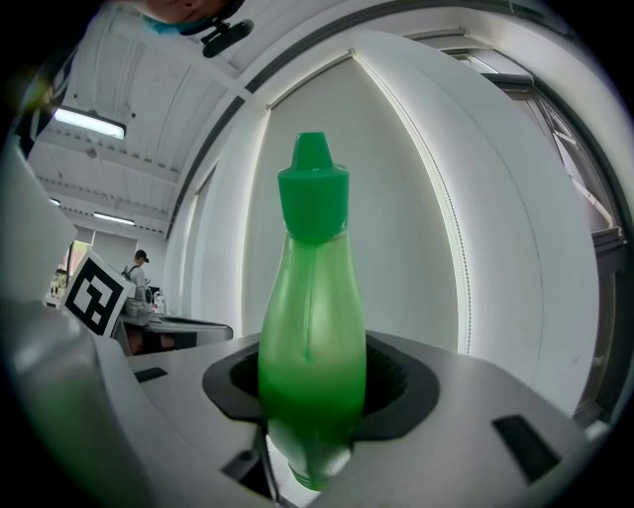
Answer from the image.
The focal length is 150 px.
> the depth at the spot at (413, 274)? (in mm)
282 millimeters
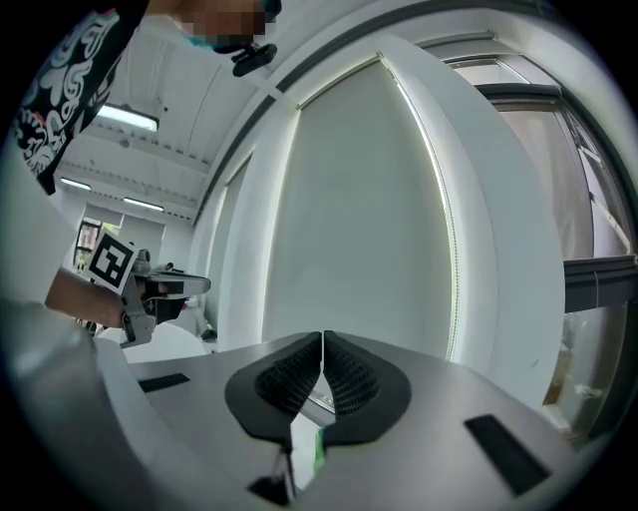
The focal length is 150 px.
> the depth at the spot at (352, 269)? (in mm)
467 millimeters
